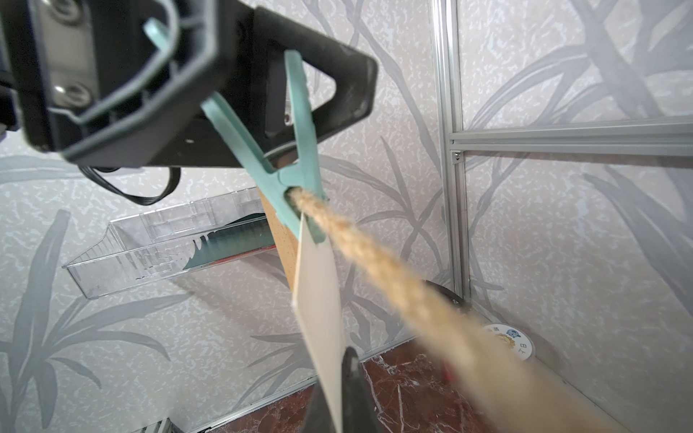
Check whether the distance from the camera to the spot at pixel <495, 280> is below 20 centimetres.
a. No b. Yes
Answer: a.
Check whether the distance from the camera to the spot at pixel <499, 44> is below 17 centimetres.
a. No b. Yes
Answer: a.
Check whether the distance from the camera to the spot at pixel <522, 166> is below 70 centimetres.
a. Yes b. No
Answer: a.
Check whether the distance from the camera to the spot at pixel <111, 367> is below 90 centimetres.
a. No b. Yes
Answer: b.
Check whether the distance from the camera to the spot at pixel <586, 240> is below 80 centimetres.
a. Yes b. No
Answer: a.
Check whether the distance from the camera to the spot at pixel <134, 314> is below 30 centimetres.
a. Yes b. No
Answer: b.
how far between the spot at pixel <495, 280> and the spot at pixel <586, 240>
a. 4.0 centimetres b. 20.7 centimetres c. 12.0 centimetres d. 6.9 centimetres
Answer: b.
